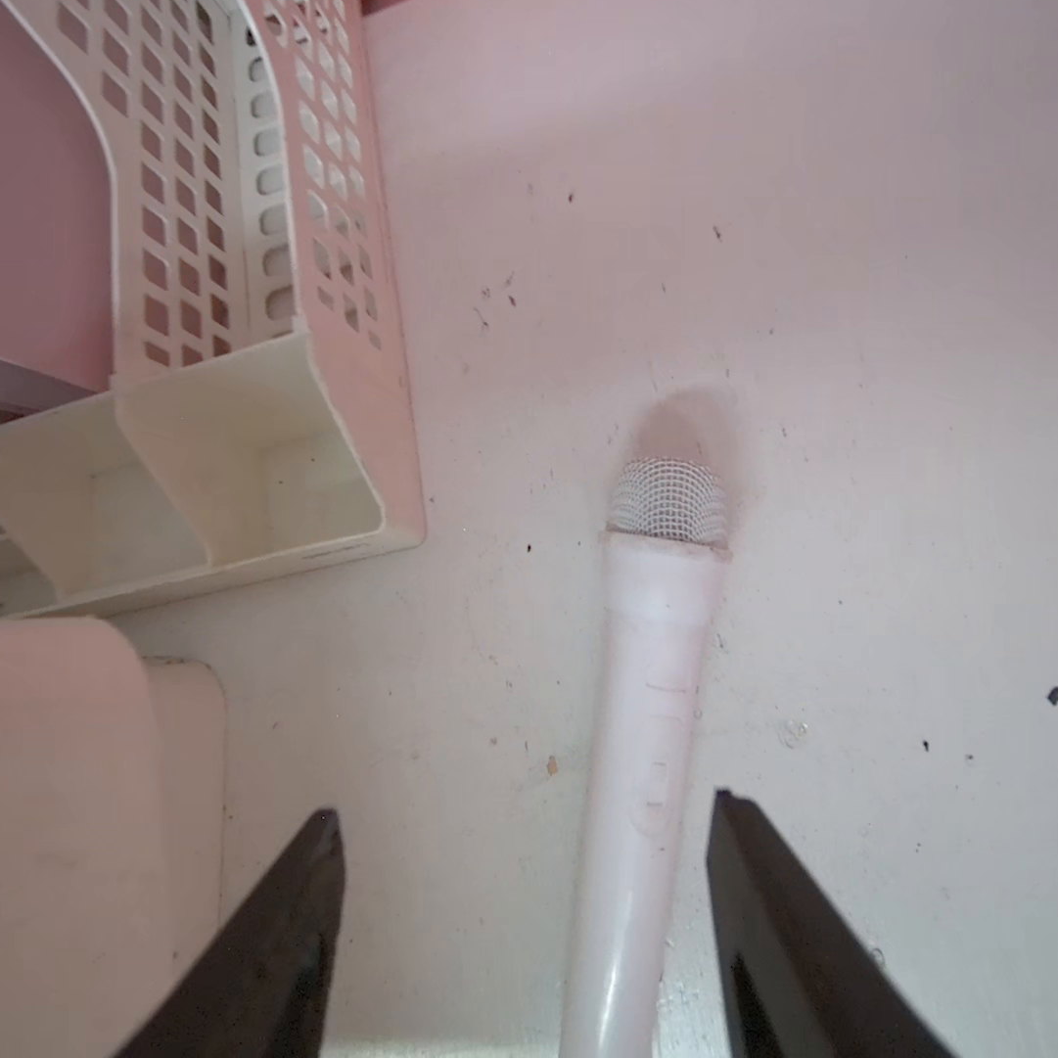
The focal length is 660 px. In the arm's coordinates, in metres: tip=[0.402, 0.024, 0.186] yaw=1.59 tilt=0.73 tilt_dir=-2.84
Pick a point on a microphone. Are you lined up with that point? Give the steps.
Microphone: pixel (650, 697)
Spot straight below the gripper: (628, 725)
Gap right in the picture ≈ 0.008 m
Gap up in the picture ≈ 0.009 m
Picture right, in the arm's axes = (cos(yaw), sin(yaw)) = (cos(1.59), sin(1.59)) = (-0.019, 1.000)
Picture up, in the arm's axes = (-sin(yaw), cos(yaw)) = (-1.000, -0.019)
Move = gap right × picture right + gap up × picture up = 0.008 × (-0.019, 1.000) + 0.009 × (-1.000, -0.019) = (-0.009, 0.008) m
Target = tip + move = (0.402, 0.024) + (-0.009, 0.008) = (0.393, 0.032) m
Length of the move = √((-0.009)² + 0.008²) = 0.012 m
Lined up (within 0.02 m)? 0.012 < 0.02, so yes
